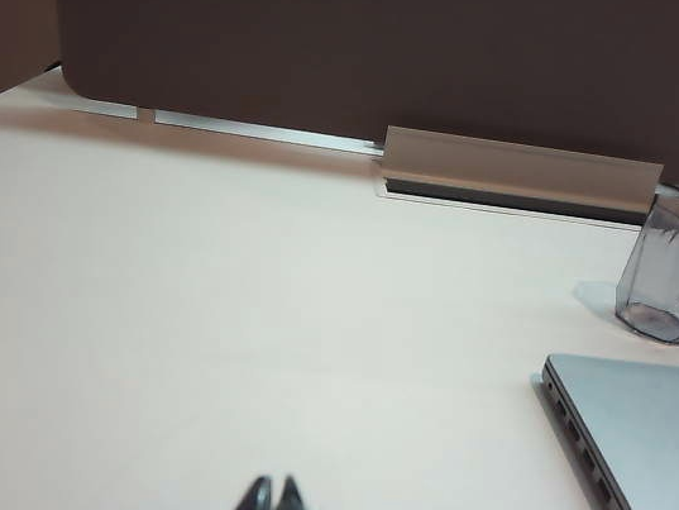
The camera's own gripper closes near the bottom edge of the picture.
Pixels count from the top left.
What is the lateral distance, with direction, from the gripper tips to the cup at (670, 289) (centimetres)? 26.9 to the right
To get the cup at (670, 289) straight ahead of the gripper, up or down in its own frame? down
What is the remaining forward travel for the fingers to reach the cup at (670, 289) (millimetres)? 323
